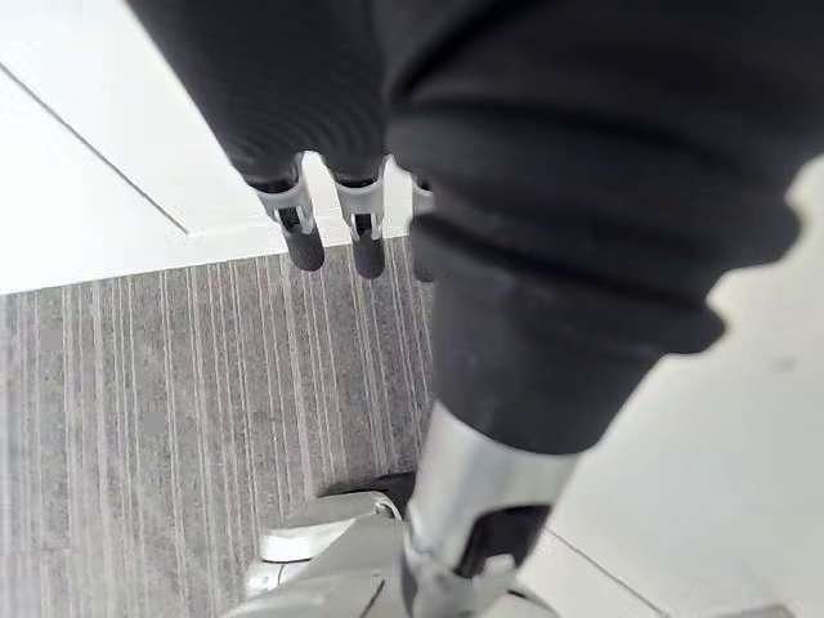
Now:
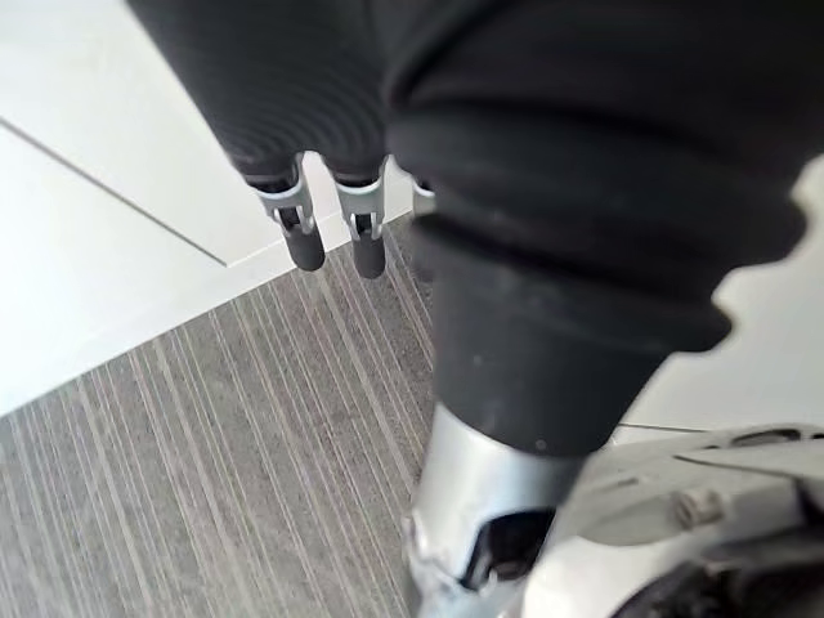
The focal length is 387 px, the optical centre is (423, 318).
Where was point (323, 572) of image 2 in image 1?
[196, 568]
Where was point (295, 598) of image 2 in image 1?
[159, 586]
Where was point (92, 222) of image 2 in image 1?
[55, 160]
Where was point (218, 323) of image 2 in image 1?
[166, 286]
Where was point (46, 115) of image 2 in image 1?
[31, 54]
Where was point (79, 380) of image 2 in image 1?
[3, 299]
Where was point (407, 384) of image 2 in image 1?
[338, 403]
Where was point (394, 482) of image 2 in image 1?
[296, 497]
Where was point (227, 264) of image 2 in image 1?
[189, 232]
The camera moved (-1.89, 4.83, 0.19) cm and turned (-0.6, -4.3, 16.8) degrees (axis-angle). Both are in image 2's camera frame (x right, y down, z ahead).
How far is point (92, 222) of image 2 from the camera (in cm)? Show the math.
In image 1: (55, 160)
Lens distortion: small
With the camera's turn undone = (55, 160) rotated by (0.6, 4.3, -16.8) degrees = (78, 268)
Parallax in y = 268 − 222 = 46 px
Pixels from centre = 268 − 318 = -50 px
Depth = (focal length × move down − pixels from centre × move ahead) ÷ parallax = (387 × 4.83 − (-50) × 0.19) ÷ 46 = (1869.21 − (-9.5)) ÷ 46 = 1878.71 ÷ 46 = 40.8 cm
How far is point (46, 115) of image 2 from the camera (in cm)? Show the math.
In image 1: (31, 54)
Lens distortion: too large to triangulate
Depth ≈ 28.9 cm
